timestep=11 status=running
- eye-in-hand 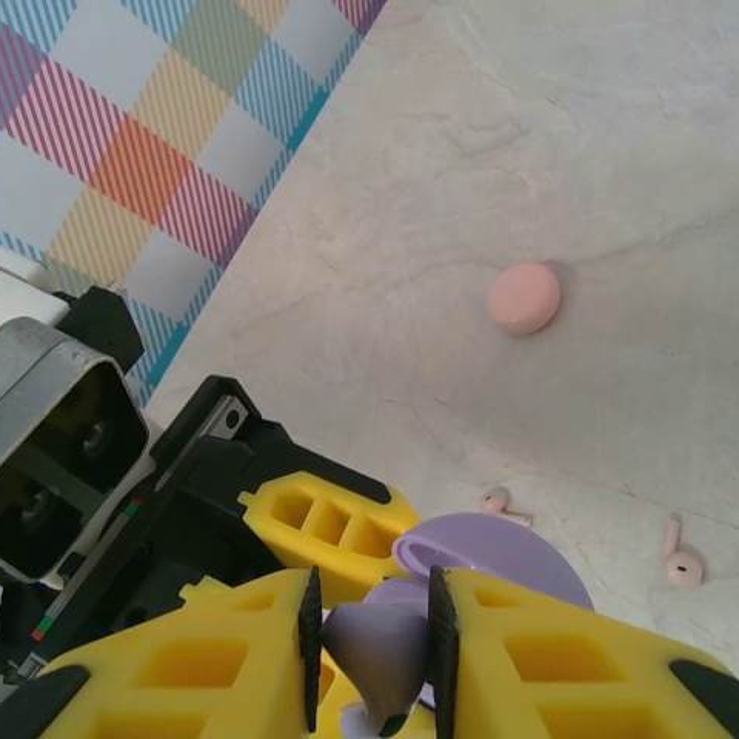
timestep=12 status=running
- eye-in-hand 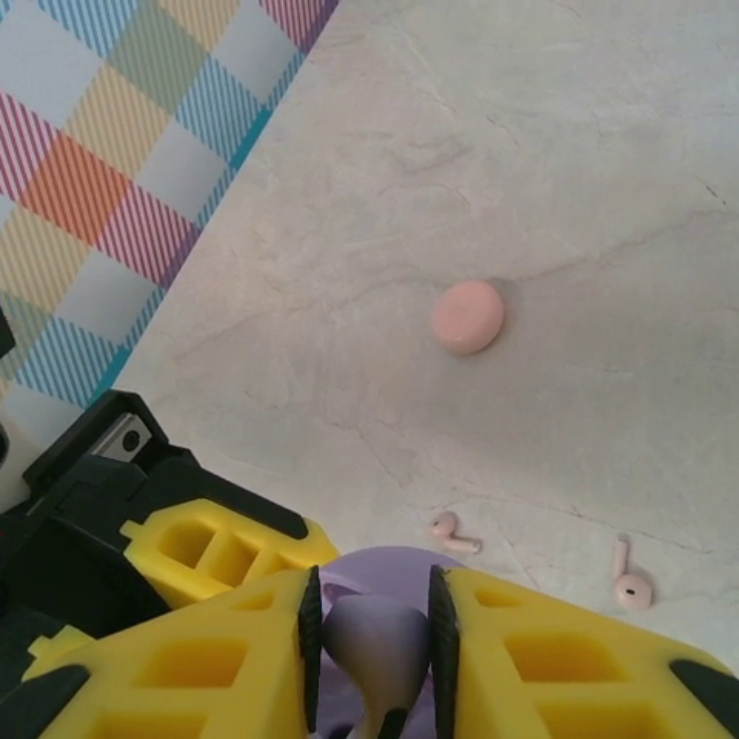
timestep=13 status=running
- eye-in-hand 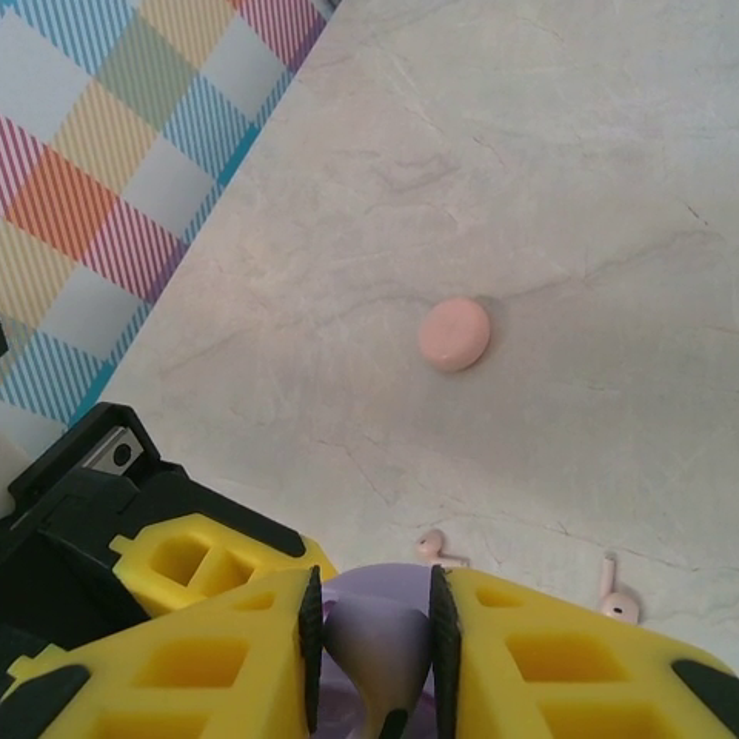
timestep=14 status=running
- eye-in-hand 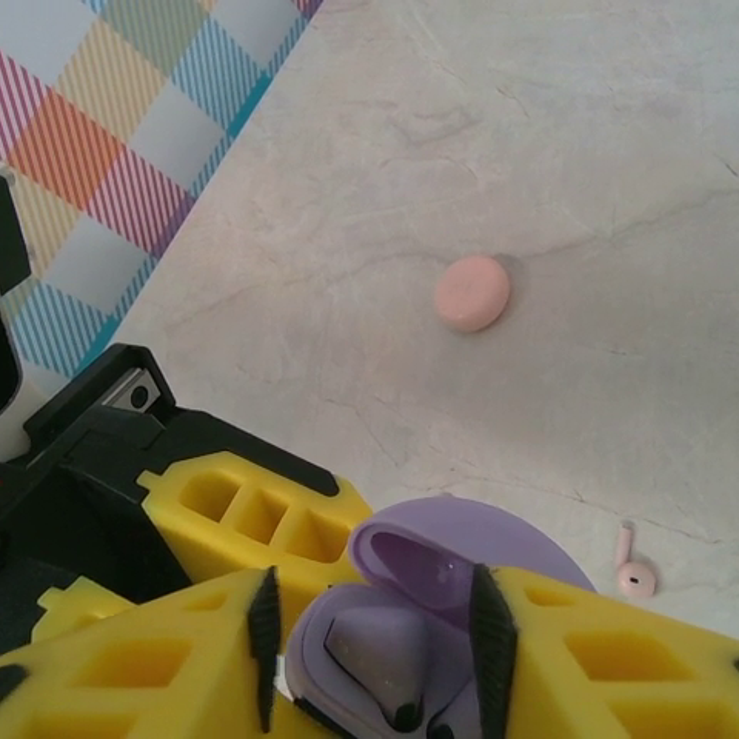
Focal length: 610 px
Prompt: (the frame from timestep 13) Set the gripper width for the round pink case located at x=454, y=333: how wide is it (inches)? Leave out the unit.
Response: 1.9

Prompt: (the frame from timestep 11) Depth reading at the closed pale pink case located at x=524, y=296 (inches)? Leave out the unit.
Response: 15.3

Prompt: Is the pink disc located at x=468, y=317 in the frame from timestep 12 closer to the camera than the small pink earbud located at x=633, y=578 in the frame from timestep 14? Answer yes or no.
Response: No.

